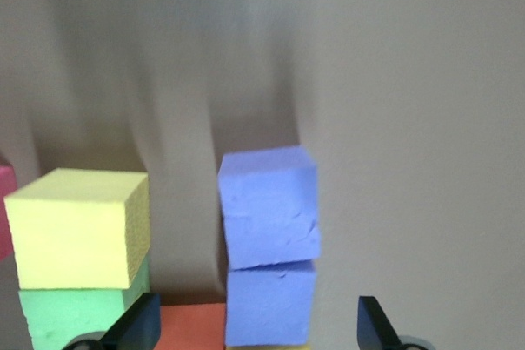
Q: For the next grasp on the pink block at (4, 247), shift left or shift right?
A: Left
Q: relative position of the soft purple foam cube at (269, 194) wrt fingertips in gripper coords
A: 0.4 centimeters right; 5.4 centimeters up; 3.6 centimeters forward
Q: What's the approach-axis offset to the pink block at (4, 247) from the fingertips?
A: Roughly 6.8 centimeters
